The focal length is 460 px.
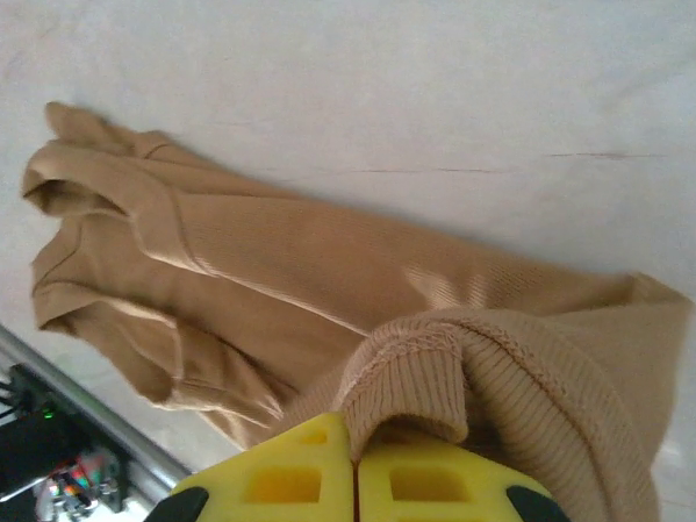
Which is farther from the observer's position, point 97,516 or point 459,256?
point 97,516

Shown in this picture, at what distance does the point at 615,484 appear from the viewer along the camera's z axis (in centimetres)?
8.9

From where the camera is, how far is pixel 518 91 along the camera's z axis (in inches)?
6.94

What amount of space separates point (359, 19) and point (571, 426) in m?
0.188

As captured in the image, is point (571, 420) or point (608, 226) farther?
point (608, 226)

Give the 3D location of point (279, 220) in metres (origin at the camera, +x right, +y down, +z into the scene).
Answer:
(-0.036, -0.021, 0.238)

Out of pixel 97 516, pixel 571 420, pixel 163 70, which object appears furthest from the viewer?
pixel 97 516

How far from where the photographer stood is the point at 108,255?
1.115ft

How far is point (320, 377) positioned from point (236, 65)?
0.177 m

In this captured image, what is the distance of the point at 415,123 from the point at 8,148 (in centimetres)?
39.6

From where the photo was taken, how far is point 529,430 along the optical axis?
0.082 meters

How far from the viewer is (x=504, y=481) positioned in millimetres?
63

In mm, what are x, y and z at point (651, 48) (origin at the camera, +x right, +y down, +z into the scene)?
(101, -71, 152)

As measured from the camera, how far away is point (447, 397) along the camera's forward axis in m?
0.074

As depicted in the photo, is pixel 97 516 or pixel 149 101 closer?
pixel 149 101

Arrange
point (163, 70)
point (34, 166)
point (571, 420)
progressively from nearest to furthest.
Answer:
1. point (571, 420)
2. point (163, 70)
3. point (34, 166)

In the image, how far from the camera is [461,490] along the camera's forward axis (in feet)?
0.213

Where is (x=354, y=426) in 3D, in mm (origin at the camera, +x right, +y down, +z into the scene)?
(1, 27, 75)

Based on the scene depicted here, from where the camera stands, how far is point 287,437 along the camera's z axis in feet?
0.256

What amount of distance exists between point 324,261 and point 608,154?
5.10 inches

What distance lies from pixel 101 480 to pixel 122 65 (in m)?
0.368

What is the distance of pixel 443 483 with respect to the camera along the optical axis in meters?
0.070

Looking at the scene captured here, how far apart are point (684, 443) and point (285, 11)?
0.835ft
